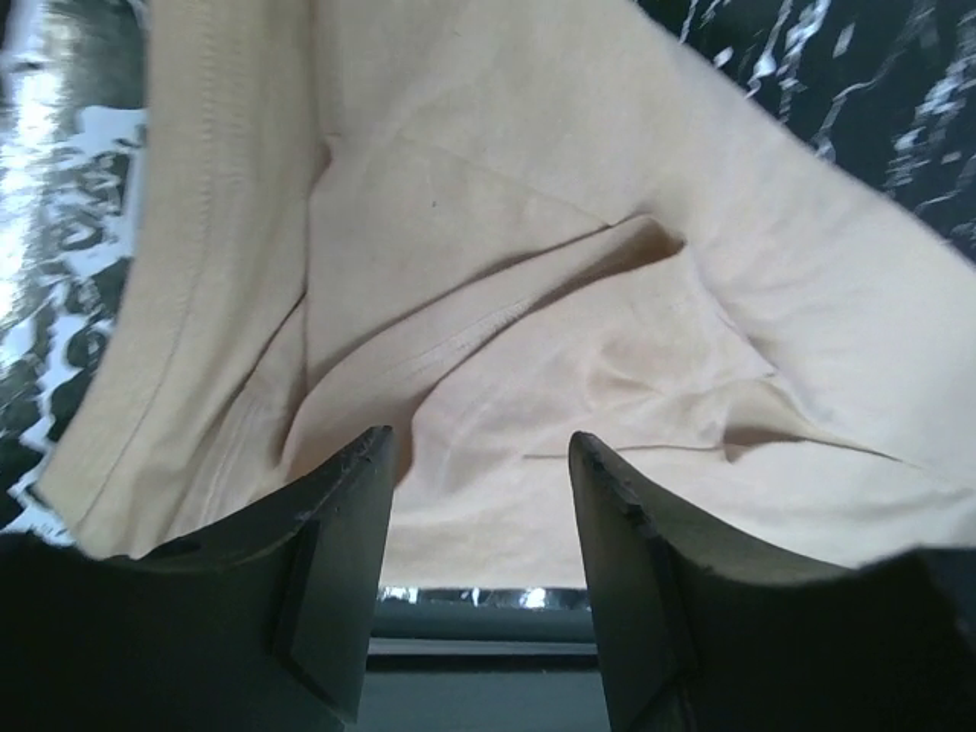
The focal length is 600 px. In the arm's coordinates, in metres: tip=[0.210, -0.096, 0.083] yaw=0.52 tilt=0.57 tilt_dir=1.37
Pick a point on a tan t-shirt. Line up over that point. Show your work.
Tan t-shirt: pixel (610, 305)
Where the gripper would land: (401, 339)
Offset right in the image ≈ 0.087 m
Offset up in the image ≈ 0.003 m
Image right, in the arm's axes = (cos(yaw), sin(yaw)) = (cos(0.52), sin(0.52)) = (0.868, 0.497)
Image up, in the arm's axes = (-sin(yaw), cos(yaw)) = (-0.497, 0.868)
Move = offset right × image right + offset up × image up = 0.087 × (0.868, 0.497) + 0.003 × (-0.497, 0.868) = (0.074, 0.046) m
Target = tip + move = (0.210, -0.096) + (0.074, 0.046) = (0.284, -0.050) m
Distance to move = √(0.074² + 0.046²) = 0.087 m
Lined up to begin with (within 0.02 m)? 0.087 ≥ 0.02, so no
